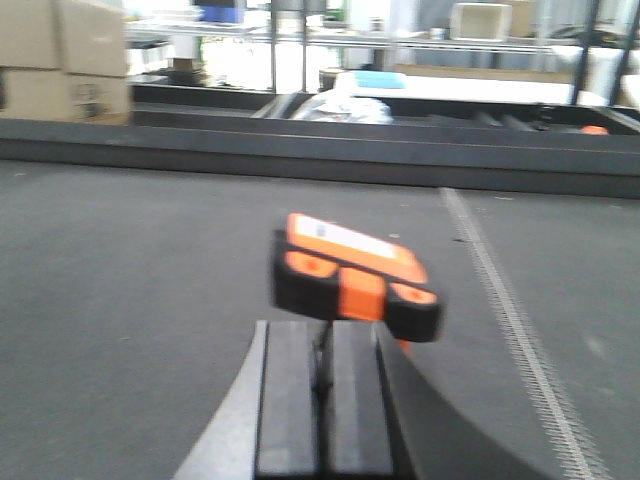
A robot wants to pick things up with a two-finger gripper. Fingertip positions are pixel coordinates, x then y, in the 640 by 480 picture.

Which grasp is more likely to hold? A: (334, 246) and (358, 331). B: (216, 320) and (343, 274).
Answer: A

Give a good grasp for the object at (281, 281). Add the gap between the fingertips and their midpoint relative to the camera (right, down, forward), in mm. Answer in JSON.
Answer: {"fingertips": [[245, 265], [334, 333]], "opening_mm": 81, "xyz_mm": [-18, 37, 265]}

